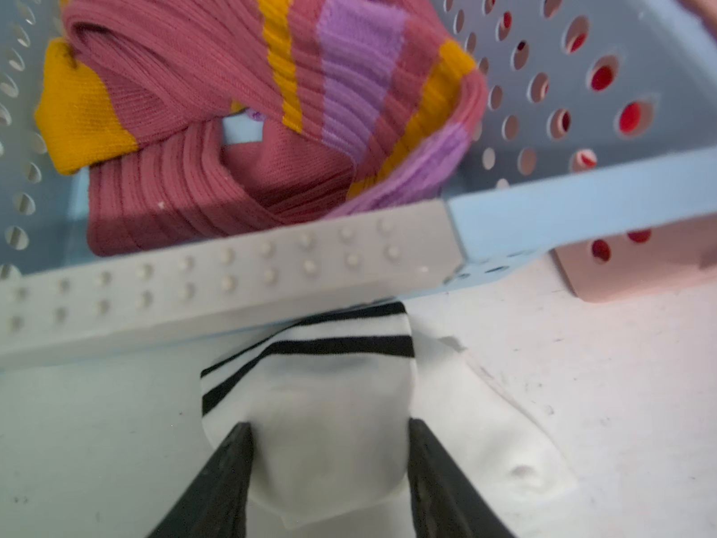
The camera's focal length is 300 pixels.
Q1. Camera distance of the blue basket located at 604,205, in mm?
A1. 54 millimeters

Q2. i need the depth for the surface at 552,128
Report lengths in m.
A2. 0.101 meters

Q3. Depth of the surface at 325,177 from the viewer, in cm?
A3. 14.1 centimeters

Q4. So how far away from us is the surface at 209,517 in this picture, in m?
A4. 0.062 meters

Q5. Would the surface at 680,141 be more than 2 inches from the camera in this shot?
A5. yes

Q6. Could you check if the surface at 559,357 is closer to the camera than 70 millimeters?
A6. no

